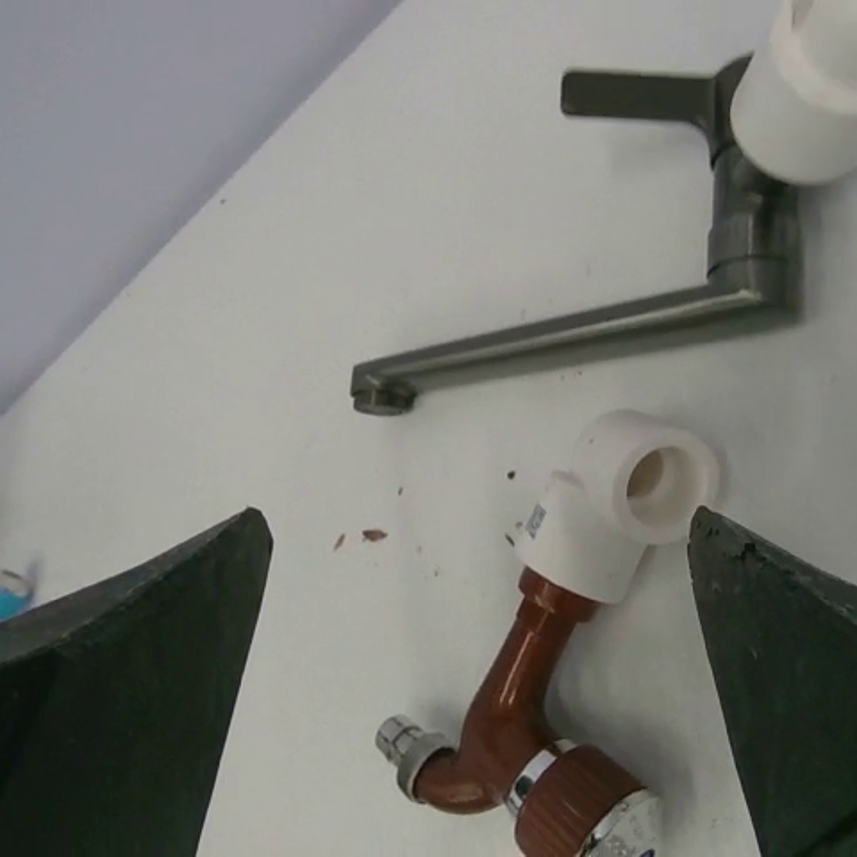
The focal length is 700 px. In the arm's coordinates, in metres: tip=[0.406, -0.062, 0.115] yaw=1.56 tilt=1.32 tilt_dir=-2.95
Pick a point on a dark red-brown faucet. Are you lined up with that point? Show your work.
Dark red-brown faucet: at (638, 477)
Spot straight below the gripper: (681, 587)
Gap right in the picture: about 0.002 m
Gap up in the picture: about 0.029 m
Picture right, in the arm's axes = (cos(yaw), sin(yaw)) = (cos(1.56), sin(1.56)) = (0.011, 1.000)
Picture up, in the arm's axes = (-sin(yaw), cos(yaw)) = (-1.000, 0.011)
Move = gap right * picture right + gap up * picture up = 0.002 * (0.011, 1.000) + 0.029 * (-1.000, 0.011) = (-0.029, 0.002) m
Goal = tip + move = (0.406, -0.062) + (-0.029, 0.002) = (0.377, -0.060) m
Distance to move = sqrt((-0.029)^2 + 0.002^2) = 0.029 m
Lined up (within 0.02 m)? 0.029 >= 0.02, so no
